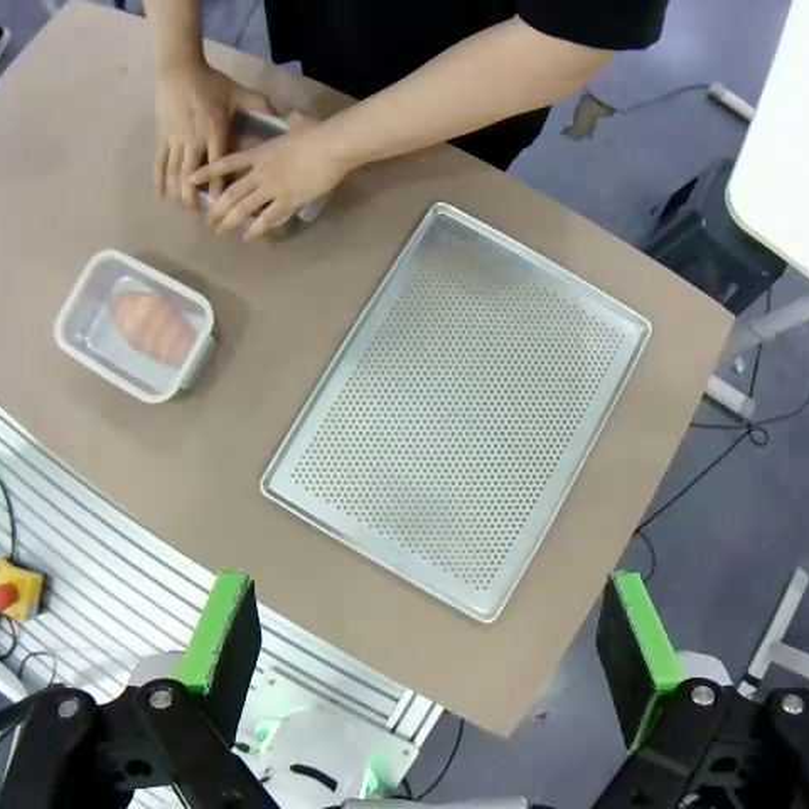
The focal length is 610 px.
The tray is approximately 31.1 centimetres in width.
